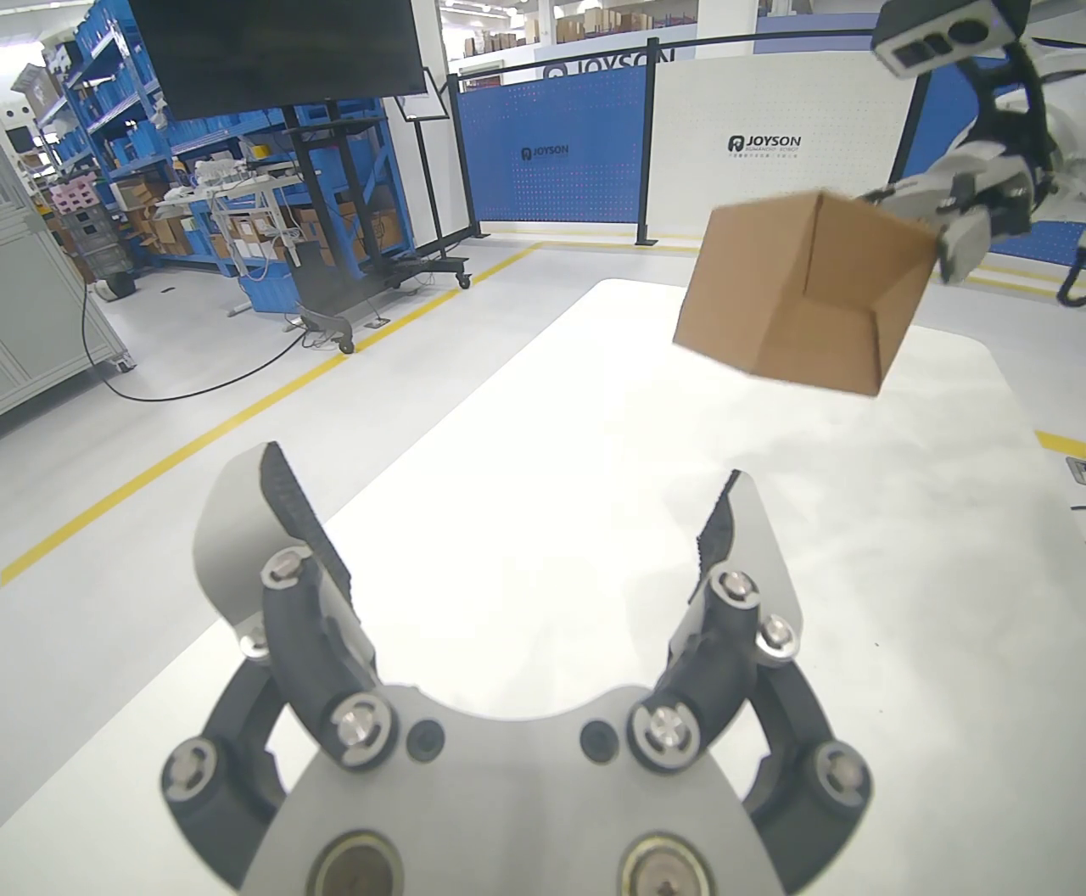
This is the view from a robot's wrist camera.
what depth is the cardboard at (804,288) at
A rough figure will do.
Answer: roughly 18 cm
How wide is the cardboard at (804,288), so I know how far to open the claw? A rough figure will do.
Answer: roughly 11 cm
